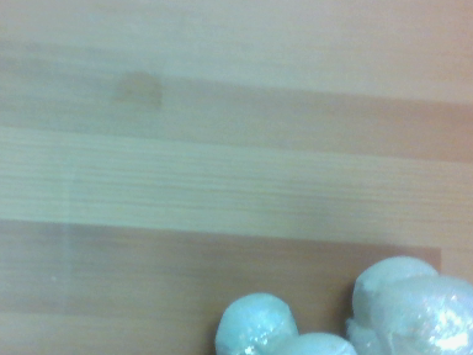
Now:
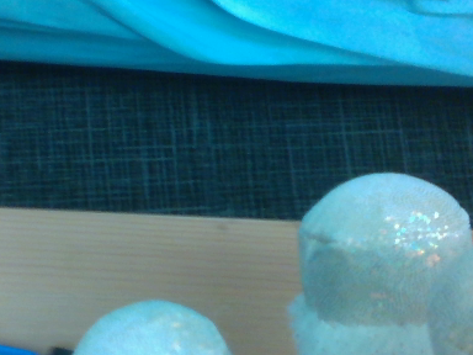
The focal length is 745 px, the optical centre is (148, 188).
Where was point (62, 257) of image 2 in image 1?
out of view
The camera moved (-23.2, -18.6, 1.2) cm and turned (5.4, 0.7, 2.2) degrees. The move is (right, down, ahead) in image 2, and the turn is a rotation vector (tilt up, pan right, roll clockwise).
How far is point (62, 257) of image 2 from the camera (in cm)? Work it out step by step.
In image 1: out of view, so can't triangulate
Depth by eye ≈ 35.6 cm
